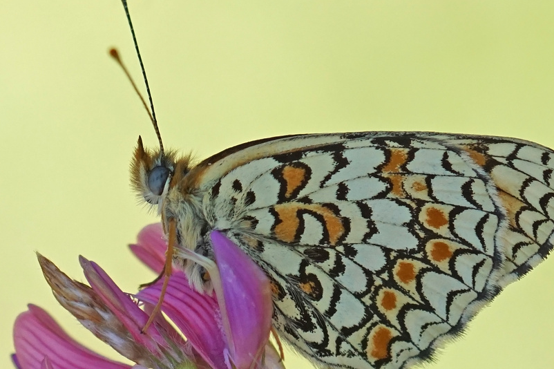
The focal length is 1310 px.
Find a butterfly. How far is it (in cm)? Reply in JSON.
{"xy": [363, 228], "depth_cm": 7.6}
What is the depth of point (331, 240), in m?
0.076
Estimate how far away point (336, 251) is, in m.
0.076
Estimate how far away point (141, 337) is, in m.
0.069
